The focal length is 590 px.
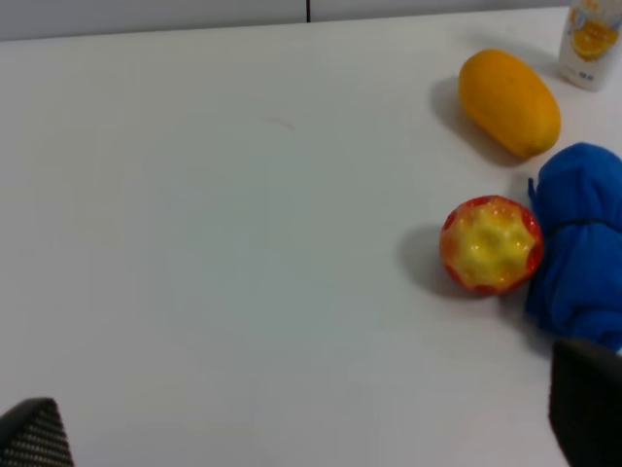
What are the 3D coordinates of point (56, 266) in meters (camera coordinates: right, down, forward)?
(-0.192, 0.028, 0.453)

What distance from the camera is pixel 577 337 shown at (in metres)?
0.38

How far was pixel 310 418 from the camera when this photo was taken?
1.247 feet

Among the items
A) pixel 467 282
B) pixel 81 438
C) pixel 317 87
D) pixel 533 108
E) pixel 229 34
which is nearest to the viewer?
pixel 81 438

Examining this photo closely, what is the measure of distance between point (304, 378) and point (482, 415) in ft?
0.38

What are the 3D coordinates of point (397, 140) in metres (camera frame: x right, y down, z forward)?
(0.080, -0.082, 0.544)

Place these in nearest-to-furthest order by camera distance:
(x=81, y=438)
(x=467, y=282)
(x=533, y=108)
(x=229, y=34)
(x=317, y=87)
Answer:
(x=81, y=438)
(x=467, y=282)
(x=533, y=108)
(x=317, y=87)
(x=229, y=34)

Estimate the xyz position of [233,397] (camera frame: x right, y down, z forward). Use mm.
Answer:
(-50, 110, 388)

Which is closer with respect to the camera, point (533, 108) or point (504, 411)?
point (504, 411)

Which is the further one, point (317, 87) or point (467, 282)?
point (317, 87)

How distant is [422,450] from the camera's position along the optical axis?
0.37 meters

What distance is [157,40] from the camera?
2.119 feet

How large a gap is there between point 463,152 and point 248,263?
0.728ft

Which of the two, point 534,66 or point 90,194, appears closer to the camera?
point 90,194

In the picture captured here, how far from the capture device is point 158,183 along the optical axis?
20.04 inches

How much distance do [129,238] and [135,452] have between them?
171 millimetres

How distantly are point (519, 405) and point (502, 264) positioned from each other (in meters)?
0.09

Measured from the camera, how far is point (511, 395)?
1.288 ft

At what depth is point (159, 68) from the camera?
0.61 m

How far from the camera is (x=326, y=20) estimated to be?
67.0cm

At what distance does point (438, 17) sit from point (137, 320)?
1.555 ft

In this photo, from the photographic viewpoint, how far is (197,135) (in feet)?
1.80

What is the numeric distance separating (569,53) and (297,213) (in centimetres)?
31.2
